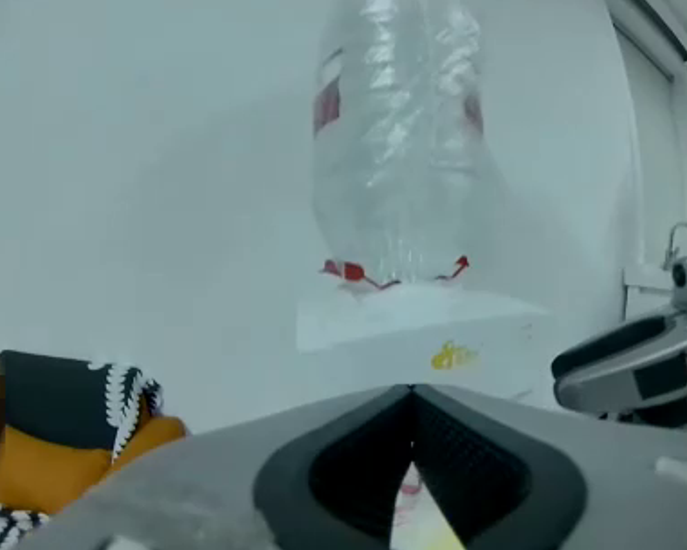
What's the camera's distance to the surface at (606, 318) (centimetres)?
=> 82.8 centimetres.
how far apart the surface at (493, 0) and the surface at (592, 69)
Report lengths in centimetres.
=> 61.4 centimetres.
Estimate depth: the surface at (493, 0). Report lengths in centimetres.
=> 59.3 centimetres.
farther from camera: the surface at (181, 71) or the surface at (592, 69)?
=> The surface at (592, 69).
Tell me the distance from the viewpoint to the surface at (529, 26). Report lengths in centimetres.
=> 62.5 centimetres.
